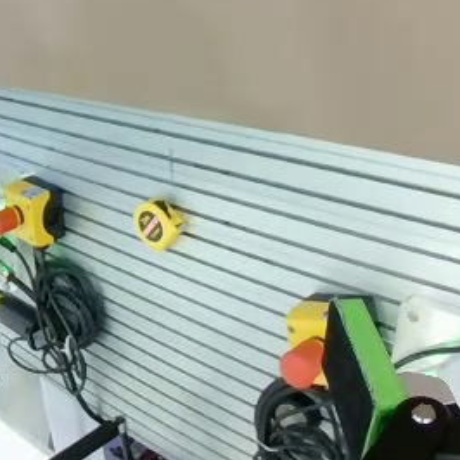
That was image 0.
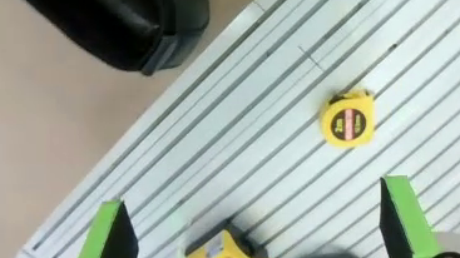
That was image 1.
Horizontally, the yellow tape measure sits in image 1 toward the right.
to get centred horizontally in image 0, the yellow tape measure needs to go right.
